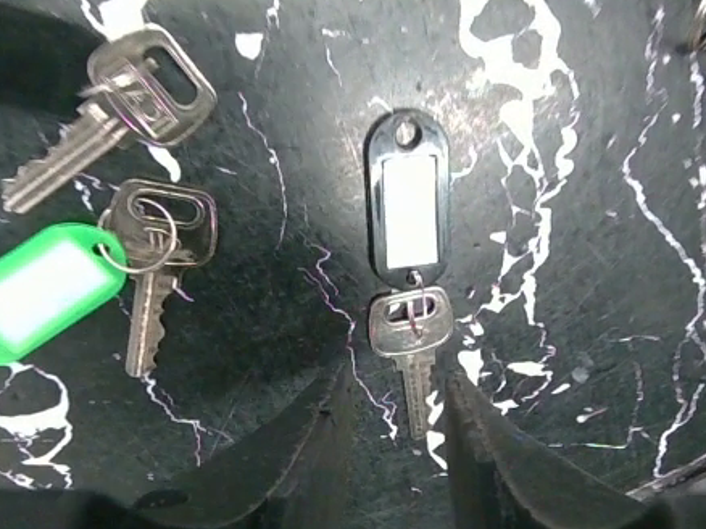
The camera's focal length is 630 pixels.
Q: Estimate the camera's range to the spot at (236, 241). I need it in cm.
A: Roughly 16.5 cm.
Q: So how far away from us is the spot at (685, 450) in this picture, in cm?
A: Roughly 22.9 cm.
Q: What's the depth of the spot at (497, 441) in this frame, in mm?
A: Roughly 94 mm.
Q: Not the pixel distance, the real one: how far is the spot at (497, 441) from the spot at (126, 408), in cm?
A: Roughly 11.8 cm.
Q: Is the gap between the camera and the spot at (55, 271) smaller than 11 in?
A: Yes.
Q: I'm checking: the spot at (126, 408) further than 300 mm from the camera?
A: No.
